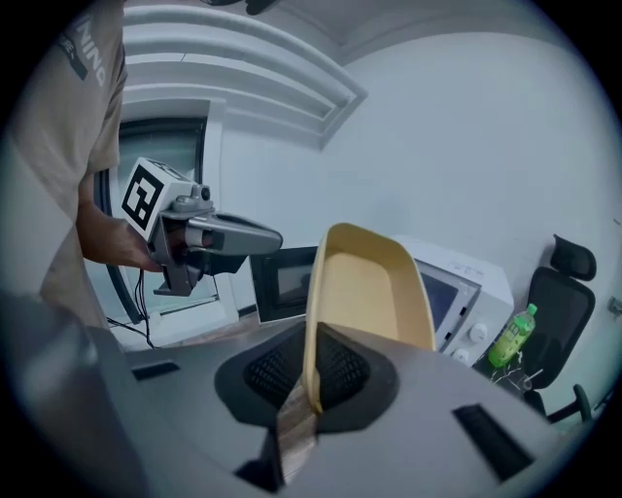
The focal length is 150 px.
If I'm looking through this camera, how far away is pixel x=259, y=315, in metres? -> 0.398m
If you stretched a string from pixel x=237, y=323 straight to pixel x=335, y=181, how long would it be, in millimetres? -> 1589mm
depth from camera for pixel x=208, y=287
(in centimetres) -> 124.6cm
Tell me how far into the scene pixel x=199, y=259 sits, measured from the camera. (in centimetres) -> 16.3cm
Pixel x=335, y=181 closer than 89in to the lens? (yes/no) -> Yes
